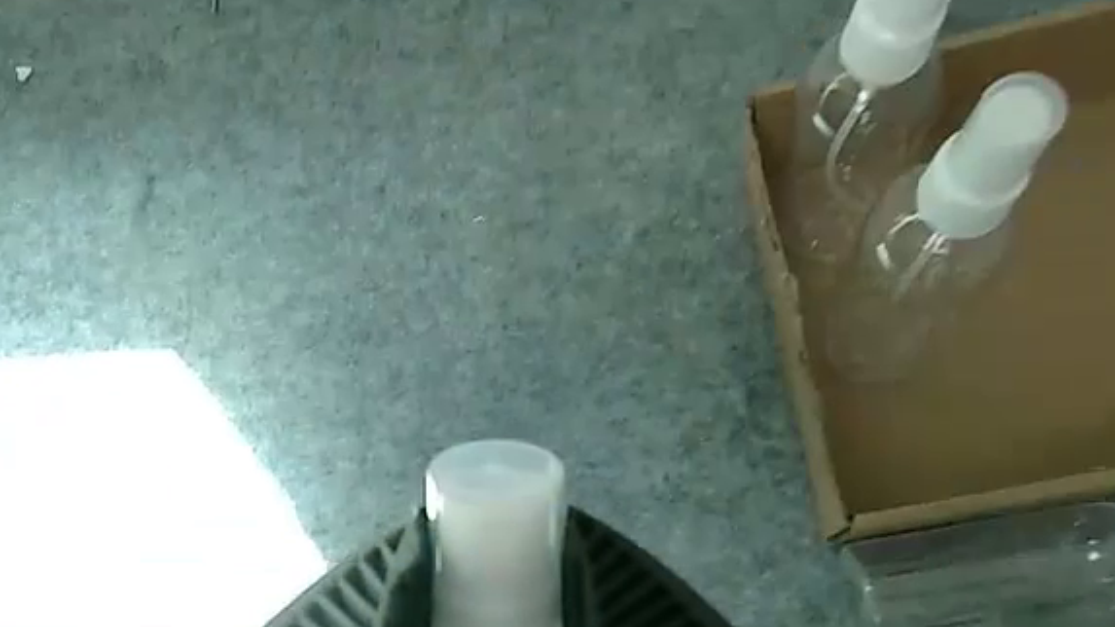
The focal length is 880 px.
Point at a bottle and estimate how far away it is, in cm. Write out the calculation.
Position in the image: (866, 98)
Edges: (797, 116), (927, 132)
Size in the image = √((927 - 797)² + (132 - 116)²) = 131 px
Real size ≈ 4.1 cm
Distance from the camera = focal length · real size / size in the image = 880 · 4.1 / 131 = 27.5 cm
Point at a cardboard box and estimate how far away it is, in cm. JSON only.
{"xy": [1036, 404], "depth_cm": 32.1}
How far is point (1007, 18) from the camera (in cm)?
36.6
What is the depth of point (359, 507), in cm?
35.9
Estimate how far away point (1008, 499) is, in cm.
25.8
